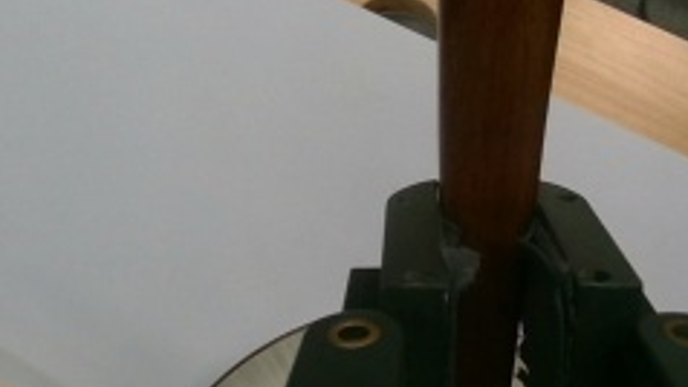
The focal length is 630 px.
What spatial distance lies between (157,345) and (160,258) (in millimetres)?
37

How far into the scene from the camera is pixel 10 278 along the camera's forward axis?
0.276m

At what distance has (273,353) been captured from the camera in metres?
0.229

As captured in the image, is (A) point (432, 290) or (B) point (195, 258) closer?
(A) point (432, 290)

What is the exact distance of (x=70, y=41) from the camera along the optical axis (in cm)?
33.2

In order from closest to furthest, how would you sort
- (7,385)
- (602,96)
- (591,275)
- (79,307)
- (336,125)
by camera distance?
(591,275), (7,385), (79,307), (336,125), (602,96)

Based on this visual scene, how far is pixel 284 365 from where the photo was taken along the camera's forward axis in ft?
0.761

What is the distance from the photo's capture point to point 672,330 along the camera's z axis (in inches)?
2.69

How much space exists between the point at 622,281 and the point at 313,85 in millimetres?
260

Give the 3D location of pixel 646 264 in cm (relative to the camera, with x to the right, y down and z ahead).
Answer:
(13.8, 3.2, 27.1)

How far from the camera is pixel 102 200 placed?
0.292 meters

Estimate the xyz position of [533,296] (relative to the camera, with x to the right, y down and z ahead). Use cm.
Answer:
(2.7, 1.5, 8.7)

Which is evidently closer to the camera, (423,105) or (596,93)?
(423,105)

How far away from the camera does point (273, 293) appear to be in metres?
0.271

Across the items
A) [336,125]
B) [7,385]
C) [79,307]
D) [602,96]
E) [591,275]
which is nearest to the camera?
[591,275]

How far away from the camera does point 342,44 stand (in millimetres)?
331

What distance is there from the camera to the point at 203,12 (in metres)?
0.341

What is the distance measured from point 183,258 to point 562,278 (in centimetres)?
22.4

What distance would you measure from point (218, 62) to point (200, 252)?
10.3 centimetres

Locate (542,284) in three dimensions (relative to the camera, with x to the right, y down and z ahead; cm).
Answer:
(2.7, 1.2, 8.3)

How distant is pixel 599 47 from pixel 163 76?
24.3 centimetres

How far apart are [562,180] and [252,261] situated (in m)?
0.149

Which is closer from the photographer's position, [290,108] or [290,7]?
[290,108]
